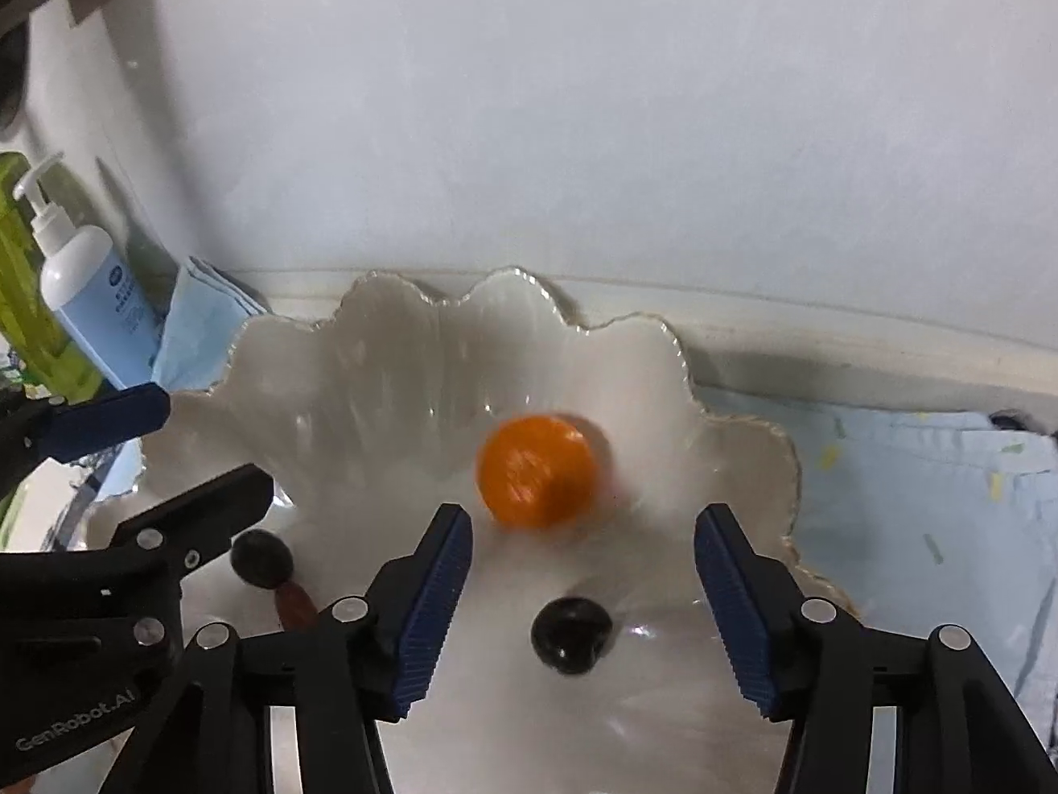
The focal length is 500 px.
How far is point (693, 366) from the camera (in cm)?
22.4
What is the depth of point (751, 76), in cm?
13.1
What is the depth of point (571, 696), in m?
0.155
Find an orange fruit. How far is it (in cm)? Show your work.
Pixel: (537, 470)
Edge pixels: (478, 487), (594, 454)
Span in pixels = sqrt((594 - 478)^2 + (487 - 454)^2) = 121 px
True span ≈ 4.7 cm
Distance from the camera = focal length * true span / span in pixels = 500 * 4.7 / 121 = 19.4 cm
